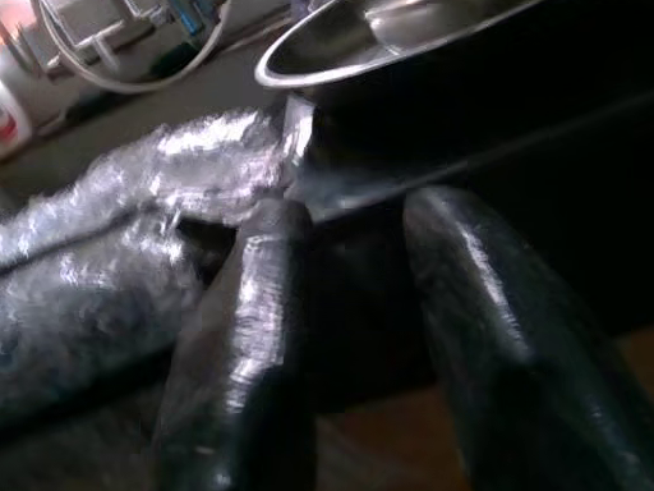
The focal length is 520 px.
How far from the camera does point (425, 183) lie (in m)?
0.168

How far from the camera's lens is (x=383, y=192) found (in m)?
0.173

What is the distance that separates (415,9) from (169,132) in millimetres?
131

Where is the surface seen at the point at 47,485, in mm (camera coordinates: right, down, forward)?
(-126, 108, 228)

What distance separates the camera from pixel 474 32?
17.0 cm

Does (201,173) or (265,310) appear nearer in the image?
(265,310)

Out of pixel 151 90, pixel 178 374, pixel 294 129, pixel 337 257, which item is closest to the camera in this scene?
pixel 178 374

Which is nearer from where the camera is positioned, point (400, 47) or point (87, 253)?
point (87, 253)

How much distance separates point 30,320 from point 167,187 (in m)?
0.076

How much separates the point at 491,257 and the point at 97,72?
27.17 inches

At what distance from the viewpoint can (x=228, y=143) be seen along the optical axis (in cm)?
22.1

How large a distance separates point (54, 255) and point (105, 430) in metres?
0.075

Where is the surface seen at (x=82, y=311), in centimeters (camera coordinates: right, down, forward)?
(-9.3, 2.5, 19.0)

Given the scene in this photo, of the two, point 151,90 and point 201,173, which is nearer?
point 201,173

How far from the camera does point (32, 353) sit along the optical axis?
0.653 feet

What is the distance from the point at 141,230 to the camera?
190 mm

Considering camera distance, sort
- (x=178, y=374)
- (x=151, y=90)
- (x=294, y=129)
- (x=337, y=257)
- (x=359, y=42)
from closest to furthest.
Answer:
(x=178, y=374) → (x=337, y=257) → (x=294, y=129) → (x=359, y=42) → (x=151, y=90)

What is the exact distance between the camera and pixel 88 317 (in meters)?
0.189

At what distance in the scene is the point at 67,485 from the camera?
0.741 ft

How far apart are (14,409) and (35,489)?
49 millimetres

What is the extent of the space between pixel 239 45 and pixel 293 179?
0.446m

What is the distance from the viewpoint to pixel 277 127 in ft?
0.771

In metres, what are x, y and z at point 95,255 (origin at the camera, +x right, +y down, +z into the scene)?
(-0.091, 0.004, 0.194)
